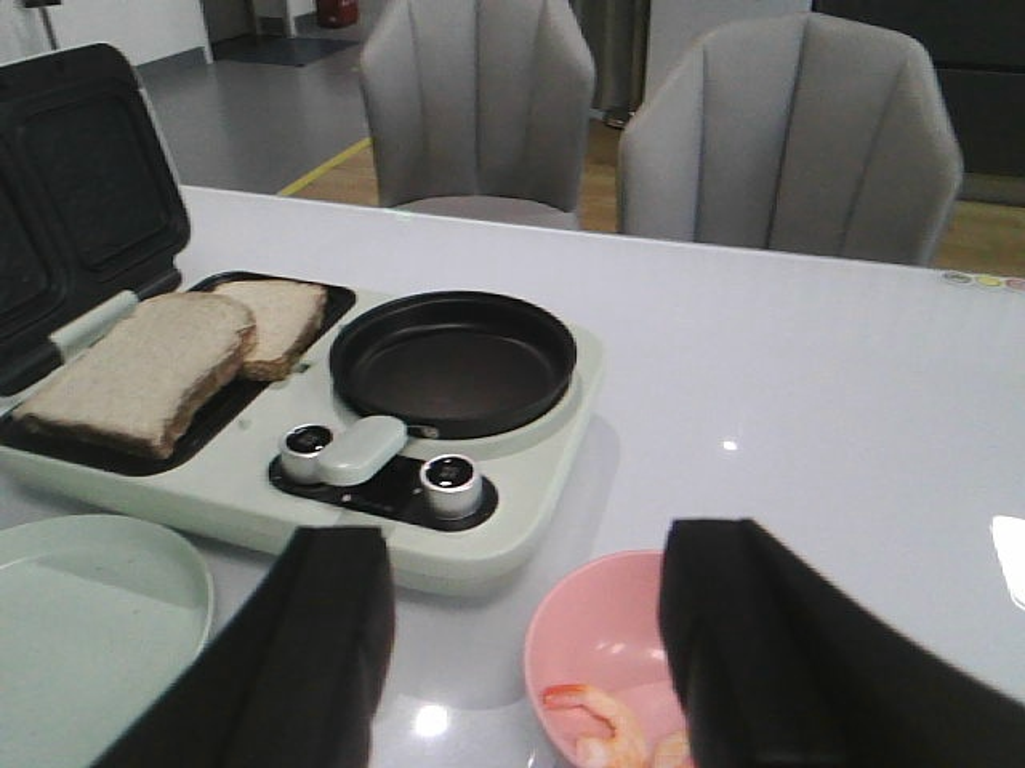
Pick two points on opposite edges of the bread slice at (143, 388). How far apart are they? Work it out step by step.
True span ~ 12.9 cm
Edges: (82, 439), (243, 305)
Span in pixels = sqrt((243 - 82)**2 + (439 - 305)**2) = 209 px
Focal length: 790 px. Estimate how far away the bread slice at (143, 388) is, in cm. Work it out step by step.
Distance from the camera = focal length * true span / span in pixels = 790 * 12.9 / 209 = 48.8 cm
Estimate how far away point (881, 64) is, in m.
1.14
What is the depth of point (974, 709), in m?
0.07
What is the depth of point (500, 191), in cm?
181.5
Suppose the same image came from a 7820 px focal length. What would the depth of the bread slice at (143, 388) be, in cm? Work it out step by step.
Distance from the camera = focal length * true span / span in pixels = 7820 * 12.9 / 209 = 482.7 cm
